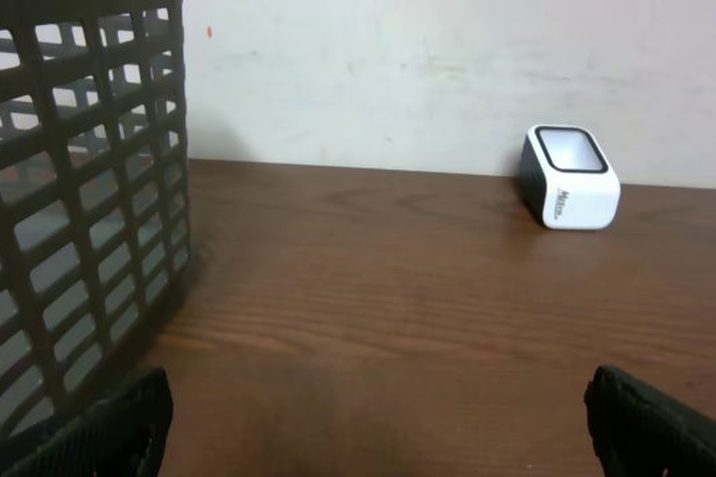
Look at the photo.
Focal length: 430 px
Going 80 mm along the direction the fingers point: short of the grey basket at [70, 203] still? Yes.
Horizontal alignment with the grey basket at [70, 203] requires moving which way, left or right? Left.
